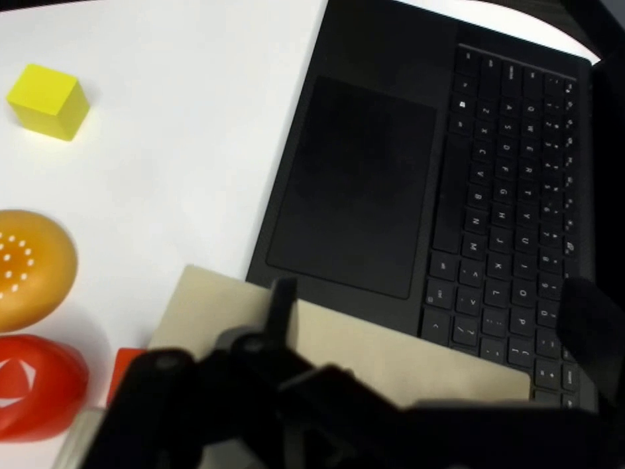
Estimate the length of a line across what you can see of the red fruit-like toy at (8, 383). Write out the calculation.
Real span ≈ 4.6 cm
Edges: (8, 336), (10, 442)
Span in the image = √((10 − 8)² + (442 − 336)²) = 106 px
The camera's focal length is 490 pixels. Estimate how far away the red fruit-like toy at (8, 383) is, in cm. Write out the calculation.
Distance = focal length × real span / span in the image = 490 × 4.6 / 106 = 21.3 cm
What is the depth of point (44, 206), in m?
0.290
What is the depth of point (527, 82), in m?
0.395
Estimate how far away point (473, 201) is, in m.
0.340
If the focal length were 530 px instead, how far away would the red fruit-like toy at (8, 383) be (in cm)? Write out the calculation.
Distance = focal length × real span / span in the image = 530 × 4.6 / 106 = 23.0 cm
